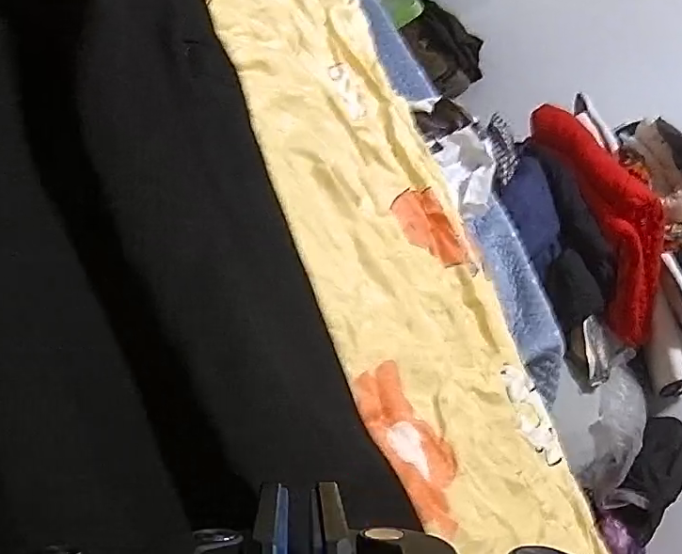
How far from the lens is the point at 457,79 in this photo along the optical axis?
115.26 inches

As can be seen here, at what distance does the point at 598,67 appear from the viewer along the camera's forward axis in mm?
2707

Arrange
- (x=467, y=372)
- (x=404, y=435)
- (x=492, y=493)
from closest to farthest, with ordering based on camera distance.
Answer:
1. (x=404, y=435)
2. (x=492, y=493)
3. (x=467, y=372)

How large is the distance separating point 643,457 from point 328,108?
1902 mm

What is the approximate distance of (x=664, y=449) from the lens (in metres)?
2.048

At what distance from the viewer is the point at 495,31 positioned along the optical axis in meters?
2.975

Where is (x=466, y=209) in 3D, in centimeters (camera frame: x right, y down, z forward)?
(16.8, -9.2, 93.3)

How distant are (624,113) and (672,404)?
3.801 feet

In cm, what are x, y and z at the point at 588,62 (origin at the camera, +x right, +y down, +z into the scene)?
(104.1, -91.3, 273.3)

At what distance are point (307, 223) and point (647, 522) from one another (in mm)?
2055

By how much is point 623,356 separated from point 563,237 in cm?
47.0

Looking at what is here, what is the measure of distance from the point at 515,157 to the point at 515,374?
4.783 ft

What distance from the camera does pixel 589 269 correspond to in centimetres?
182.4

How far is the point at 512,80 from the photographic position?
9.450 ft

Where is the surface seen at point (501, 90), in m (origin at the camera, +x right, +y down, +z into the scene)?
(0.692, -0.805, 2.891)

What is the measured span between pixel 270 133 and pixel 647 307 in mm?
1814

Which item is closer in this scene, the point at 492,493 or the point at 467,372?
the point at 492,493

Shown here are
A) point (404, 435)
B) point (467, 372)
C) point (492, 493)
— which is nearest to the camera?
point (404, 435)

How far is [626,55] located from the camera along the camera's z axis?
8.720ft

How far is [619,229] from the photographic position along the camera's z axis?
1778mm

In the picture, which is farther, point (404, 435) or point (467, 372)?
point (467, 372)

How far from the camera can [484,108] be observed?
292.4cm
